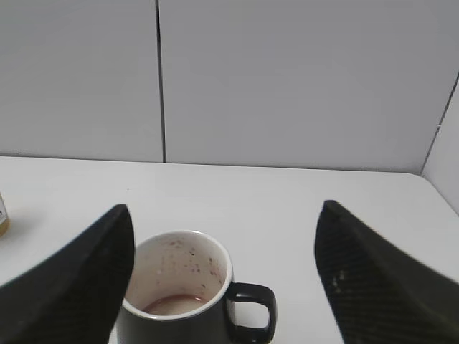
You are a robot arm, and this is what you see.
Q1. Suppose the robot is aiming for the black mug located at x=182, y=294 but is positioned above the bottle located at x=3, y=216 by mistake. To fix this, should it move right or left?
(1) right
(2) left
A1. 1

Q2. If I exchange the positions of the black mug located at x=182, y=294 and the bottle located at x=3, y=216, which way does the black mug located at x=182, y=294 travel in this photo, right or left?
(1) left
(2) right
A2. 1

